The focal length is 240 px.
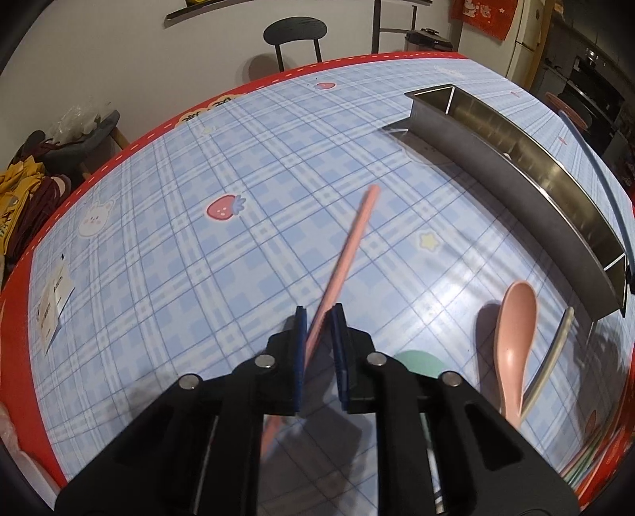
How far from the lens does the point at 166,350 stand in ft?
0.397

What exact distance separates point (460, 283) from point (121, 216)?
0.286m

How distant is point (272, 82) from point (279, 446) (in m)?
0.397

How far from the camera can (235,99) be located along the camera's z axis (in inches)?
10.35

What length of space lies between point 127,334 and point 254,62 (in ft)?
3.713

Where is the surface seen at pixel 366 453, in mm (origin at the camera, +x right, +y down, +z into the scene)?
(25, 101, 92)

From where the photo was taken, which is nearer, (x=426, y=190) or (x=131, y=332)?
(x=131, y=332)

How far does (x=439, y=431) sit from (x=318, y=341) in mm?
82

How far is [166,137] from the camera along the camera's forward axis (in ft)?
0.771

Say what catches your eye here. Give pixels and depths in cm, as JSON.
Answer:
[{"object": "pink chopstick", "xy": [353, 238], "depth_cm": 15.2}]

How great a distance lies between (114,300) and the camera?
13.7cm

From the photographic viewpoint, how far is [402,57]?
351mm

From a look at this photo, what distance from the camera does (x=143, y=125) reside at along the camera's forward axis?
70.3 centimetres

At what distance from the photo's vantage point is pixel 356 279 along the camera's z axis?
5.49 inches

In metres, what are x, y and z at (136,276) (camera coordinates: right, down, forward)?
(-0.136, 0.016, 0.146)

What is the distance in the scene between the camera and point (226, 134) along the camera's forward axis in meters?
0.219

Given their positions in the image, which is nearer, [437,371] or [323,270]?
[437,371]

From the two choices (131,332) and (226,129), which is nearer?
(131,332)
